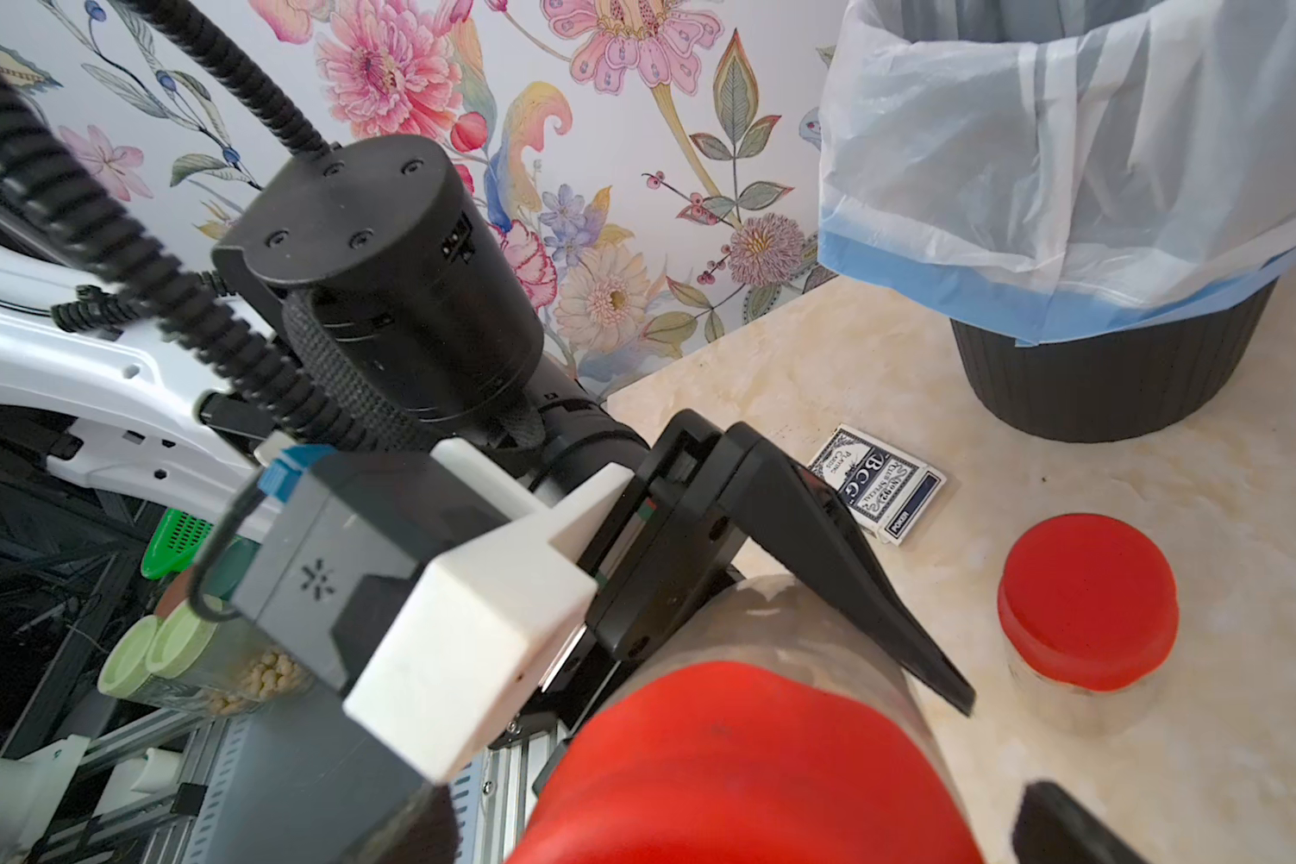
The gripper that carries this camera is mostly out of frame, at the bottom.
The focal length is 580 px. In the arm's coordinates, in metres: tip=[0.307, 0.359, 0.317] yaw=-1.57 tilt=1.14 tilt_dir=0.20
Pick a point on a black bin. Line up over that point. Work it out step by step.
Black bin: at (1100, 390)
Where the gripper would land: (737, 826)
Error right in the picture: about 0.150 m
Error up in the picture: about 0.252 m
Picture right, in the arm's axes = (cos(yaw), sin(yaw)) = (cos(-1.57), sin(-1.57)) = (0.001, -1.000)
Picture up, in the arm's axes = (-sin(yaw), cos(yaw)) = (1.000, 0.001)
Move = error right * picture right + error up * picture up = 0.150 * (0.001, -1.000) + 0.252 * (1.000, 0.001) = (0.252, -0.150) m
New position = tip + move = (0.307, 0.359) + (0.252, -0.150) = (0.559, 0.209) m
Length of the move = sqrt(0.252^2 + (-0.150)^2) = 0.293 m
Lined up before the move (within 0.02 m)? 0.293 >= 0.02, so no
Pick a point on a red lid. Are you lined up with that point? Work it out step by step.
Red lid: at (1089, 591)
Where the gripper would land: (737, 826)
Error right in the picture: about 0.093 m
Error up in the picture: about 0.104 m
Picture right, in the arm's axes = (cos(yaw), sin(yaw)) = (cos(-1.57), sin(-1.57)) = (0.001, -1.000)
Picture up, in the arm's axes = (-sin(yaw), cos(yaw)) = (1.000, 0.001)
Move = error right * picture right + error up * picture up = 0.093 * (0.001, -1.000) + 0.104 * (1.000, 0.001) = (0.104, -0.093) m
New position = tip + move = (0.307, 0.359) + (0.104, -0.093) = (0.411, 0.266) m
Length of the move = sqrt(0.104^2 + (-0.093)^2) = 0.140 m
Lined up (within 0.02 m)? 0.140 >= 0.02, so no
